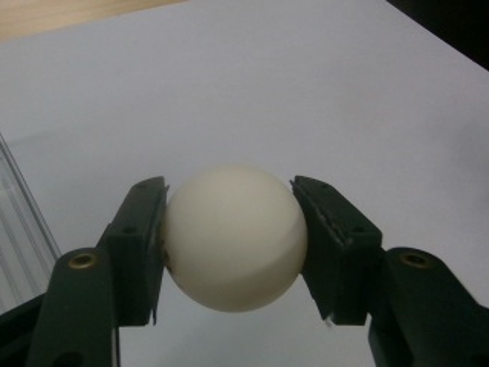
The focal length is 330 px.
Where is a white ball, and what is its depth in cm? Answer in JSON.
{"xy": [245, 245], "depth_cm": 7.9}
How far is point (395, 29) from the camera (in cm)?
46.9
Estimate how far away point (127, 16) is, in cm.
36.7
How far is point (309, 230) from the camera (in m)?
0.085
